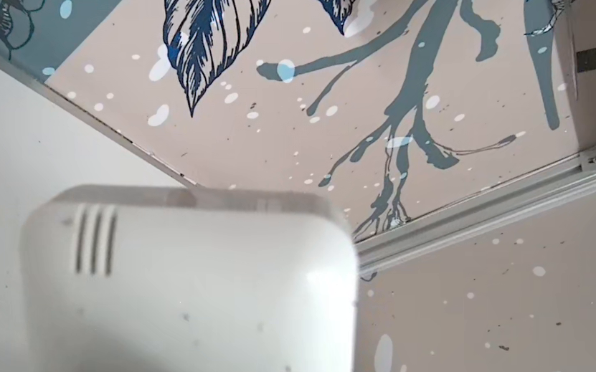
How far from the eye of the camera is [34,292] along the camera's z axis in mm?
66

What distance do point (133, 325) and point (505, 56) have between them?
0.56 metres

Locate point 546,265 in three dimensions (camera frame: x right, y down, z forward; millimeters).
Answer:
(311, 98, 731)

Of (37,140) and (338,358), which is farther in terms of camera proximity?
(37,140)

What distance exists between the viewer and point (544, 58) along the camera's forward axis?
573 millimetres

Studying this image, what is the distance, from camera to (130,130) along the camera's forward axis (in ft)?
1.56

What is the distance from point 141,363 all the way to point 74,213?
0.02 m

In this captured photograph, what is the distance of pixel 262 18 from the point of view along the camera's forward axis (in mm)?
429

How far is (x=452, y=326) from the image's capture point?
0.75 meters

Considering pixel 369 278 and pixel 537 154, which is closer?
pixel 537 154

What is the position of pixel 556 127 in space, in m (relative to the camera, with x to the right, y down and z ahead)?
(0.302, -0.066, 0.685)

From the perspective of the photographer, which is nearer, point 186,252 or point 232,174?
point 186,252

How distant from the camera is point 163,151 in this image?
520mm

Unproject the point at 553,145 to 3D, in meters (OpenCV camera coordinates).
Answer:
(0.311, -0.049, 0.715)

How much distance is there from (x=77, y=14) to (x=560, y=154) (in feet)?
2.09

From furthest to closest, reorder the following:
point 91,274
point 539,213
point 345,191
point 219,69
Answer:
point 539,213 > point 345,191 > point 219,69 > point 91,274

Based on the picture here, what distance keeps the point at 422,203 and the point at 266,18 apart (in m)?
0.42

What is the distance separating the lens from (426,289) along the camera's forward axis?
784 mm

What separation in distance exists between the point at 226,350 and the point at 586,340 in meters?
0.72

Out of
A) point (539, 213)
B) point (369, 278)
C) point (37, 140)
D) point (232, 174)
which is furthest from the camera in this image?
point (369, 278)

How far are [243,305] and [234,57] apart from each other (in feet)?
1.35

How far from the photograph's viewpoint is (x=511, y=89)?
605 millimetres

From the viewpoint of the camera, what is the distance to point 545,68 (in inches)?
23.14
